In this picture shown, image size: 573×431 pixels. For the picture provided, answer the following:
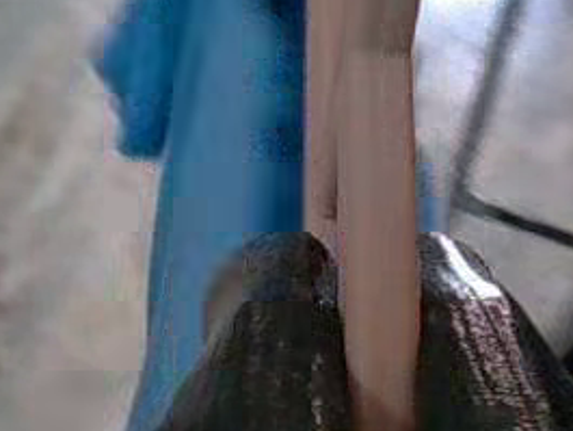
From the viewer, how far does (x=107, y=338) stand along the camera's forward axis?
91.9 centimetres

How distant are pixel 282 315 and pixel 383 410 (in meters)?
0.011

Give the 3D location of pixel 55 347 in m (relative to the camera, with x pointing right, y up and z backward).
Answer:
(-0.240, -0.137, -0.910)

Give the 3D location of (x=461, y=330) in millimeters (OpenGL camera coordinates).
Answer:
(13, -9, -66)

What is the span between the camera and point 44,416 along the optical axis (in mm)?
860

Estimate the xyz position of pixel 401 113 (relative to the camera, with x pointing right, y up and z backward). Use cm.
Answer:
(1.0, 0.8, -7.4)

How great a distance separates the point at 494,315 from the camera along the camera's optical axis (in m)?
0.068

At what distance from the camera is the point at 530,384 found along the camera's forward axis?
6.2cm

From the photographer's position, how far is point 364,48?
0.076m

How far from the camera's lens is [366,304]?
0.067 meters

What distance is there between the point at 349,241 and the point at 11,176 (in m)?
1.054

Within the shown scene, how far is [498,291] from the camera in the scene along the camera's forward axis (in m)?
0.071

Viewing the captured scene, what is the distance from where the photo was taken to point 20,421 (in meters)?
0.858

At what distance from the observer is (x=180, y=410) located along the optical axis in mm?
63
